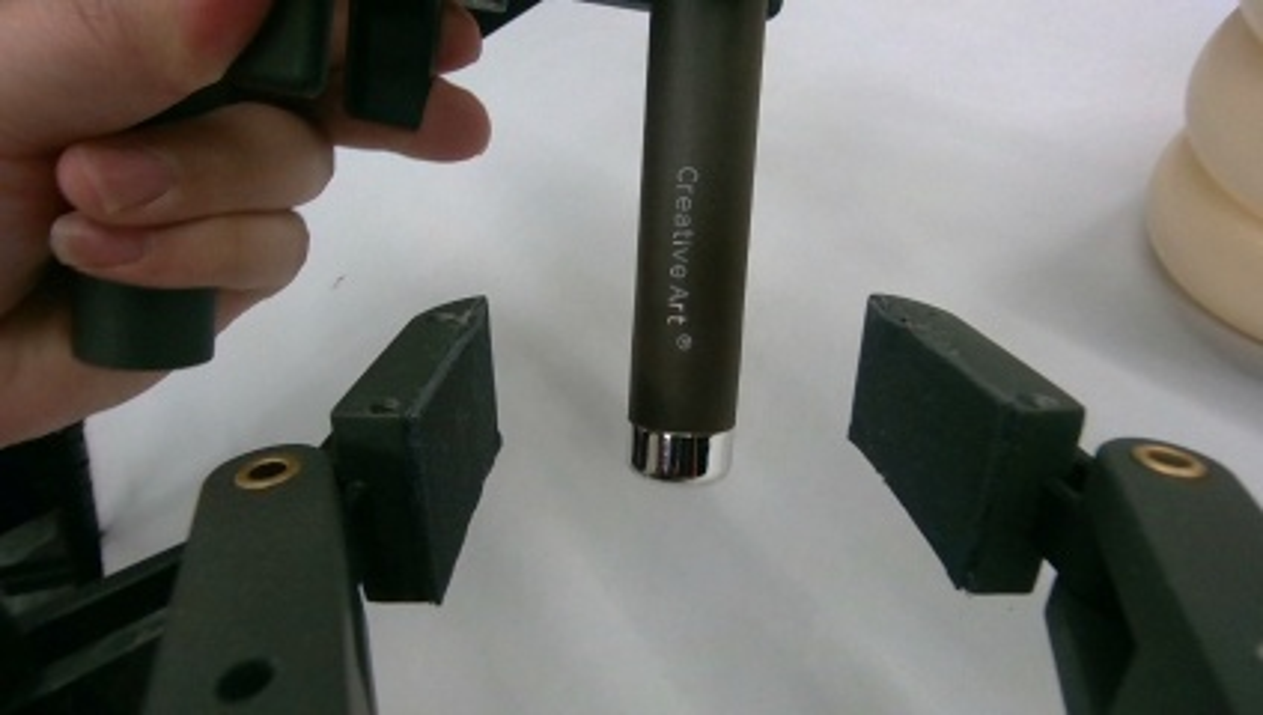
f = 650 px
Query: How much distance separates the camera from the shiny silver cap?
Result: Estimated at 10.4 cm.
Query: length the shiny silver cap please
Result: 1.6 cm, roughly.
